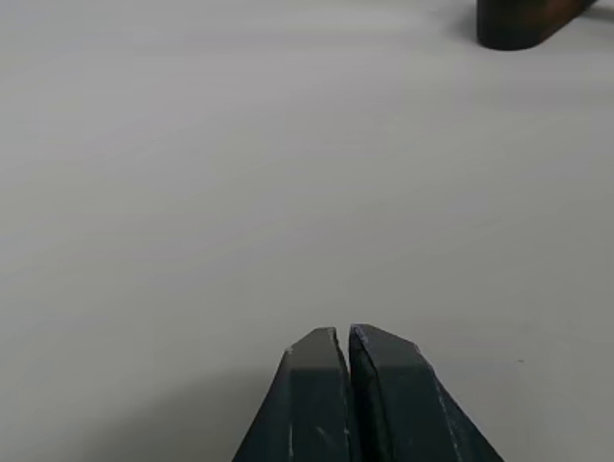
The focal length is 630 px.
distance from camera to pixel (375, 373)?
That's 3 in.

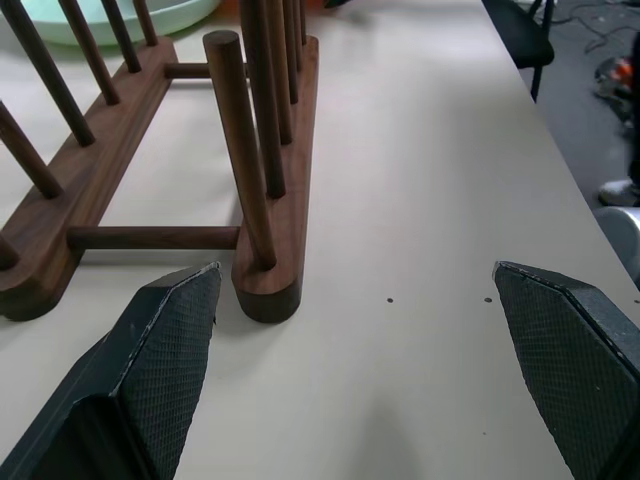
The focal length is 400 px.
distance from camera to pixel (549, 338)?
That's 3 in.

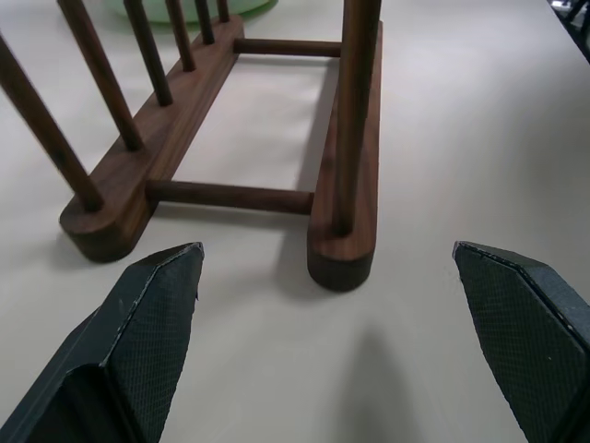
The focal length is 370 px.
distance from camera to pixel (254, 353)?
That's 5 in.

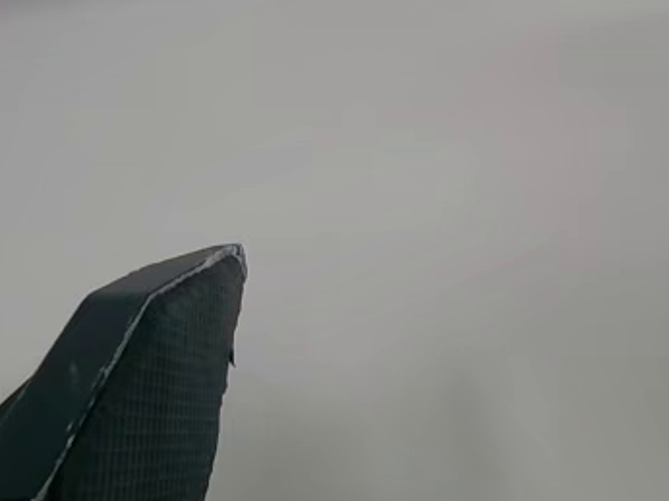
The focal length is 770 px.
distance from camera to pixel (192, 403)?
That's 3 in.

